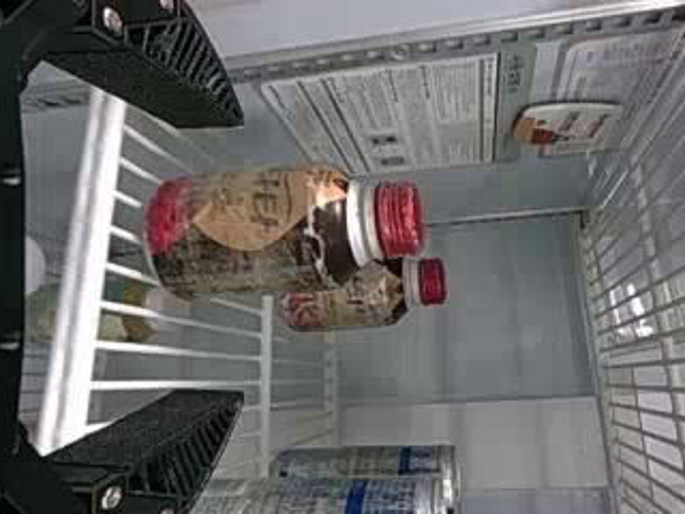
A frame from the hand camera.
Operator: A guess about which side of the red-capped bottle near x=279, y=230 the red cap near x=399, y=204 is on turned out incorrect. Which side was guessed, left or right?
Robot: left
Operator: From the camera's angle, does the red-capped bottle near x=279, y=230 head right if it's pushed at the red cap near x=399, y=204?
Robot: yes
Operator: Would it be wrong to call the red-capped bottle near x=279, y=230 the smaller one compared with the red cap near x=399, y=204?
Robot: yes
Operator: Which would take fewer copies to span the length of a table: the red-capped bottle near x=279, y=230 or the red cap near x=399, y=204?
Robot: the red-capped bottle
